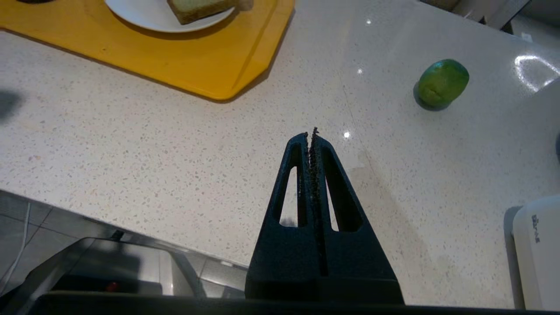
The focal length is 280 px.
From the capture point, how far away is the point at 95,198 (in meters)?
0.30

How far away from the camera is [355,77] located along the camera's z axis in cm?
45.0

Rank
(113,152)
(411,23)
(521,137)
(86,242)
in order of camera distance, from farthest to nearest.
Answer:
(86,242) > (411,23) > (521,137) > (113,152)

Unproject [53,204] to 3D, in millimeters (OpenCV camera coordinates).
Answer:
(-237, 48, 289)

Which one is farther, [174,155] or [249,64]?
[249,64]

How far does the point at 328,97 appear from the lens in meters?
0.42

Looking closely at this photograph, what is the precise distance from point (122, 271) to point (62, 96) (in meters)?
0.63

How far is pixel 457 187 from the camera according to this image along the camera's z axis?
0.39 metres

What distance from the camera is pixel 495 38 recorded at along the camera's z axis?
574 mm

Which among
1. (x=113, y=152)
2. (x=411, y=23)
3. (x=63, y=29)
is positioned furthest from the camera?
(x=411, y=23)

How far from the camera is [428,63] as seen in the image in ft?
1.64

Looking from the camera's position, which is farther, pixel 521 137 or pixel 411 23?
pixel 411 23

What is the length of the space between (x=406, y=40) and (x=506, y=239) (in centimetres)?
36.1

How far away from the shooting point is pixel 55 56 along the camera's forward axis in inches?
14.50

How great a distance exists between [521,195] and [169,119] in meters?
0.50

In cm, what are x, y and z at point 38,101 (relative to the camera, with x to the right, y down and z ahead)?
(-29.2, -6.8, 33.6)

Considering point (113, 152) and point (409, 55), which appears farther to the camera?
point (409, 55)

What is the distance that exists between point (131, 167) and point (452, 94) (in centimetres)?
44.3

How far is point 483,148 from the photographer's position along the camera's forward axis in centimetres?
43.3

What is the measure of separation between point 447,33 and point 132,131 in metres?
0.59

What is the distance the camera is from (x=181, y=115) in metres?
0.36

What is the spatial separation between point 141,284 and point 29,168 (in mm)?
609

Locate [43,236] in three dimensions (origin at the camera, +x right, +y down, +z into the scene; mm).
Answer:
(-893, 293, 1048)
